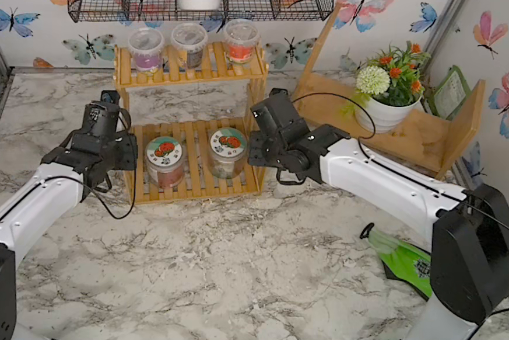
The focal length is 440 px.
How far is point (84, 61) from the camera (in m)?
1.25
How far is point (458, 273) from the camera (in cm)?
46.5
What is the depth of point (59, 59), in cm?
124.7
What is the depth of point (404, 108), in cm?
91.7
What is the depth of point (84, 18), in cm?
97.1
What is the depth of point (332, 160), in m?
0.61
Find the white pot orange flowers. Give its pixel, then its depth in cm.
(389, 91), 91.4 cm
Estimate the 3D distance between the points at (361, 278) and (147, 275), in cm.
42.4
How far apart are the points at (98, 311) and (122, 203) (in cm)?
22.5
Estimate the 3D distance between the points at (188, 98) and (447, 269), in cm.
78.4
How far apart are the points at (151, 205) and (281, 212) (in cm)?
28.4
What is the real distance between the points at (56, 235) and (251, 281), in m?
0.41
